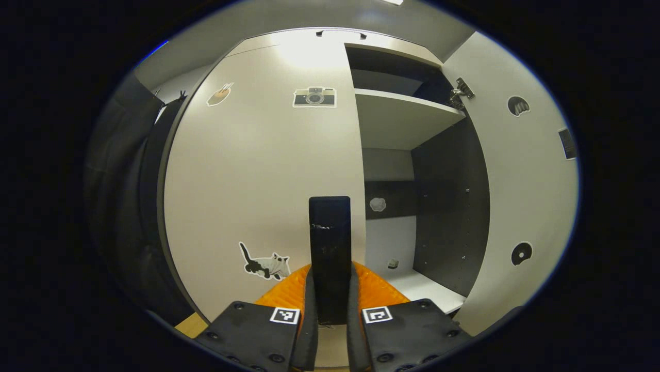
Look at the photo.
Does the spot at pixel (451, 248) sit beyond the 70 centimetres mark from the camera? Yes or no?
no
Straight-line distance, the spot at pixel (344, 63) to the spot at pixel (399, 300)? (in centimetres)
31.1 centimetres
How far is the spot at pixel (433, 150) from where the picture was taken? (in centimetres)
35.2 centimetres
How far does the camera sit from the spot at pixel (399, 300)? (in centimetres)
6.6 centimetres
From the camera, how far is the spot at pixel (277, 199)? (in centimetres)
15.0 centimetres
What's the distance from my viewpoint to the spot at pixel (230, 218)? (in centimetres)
14.5 centimetres
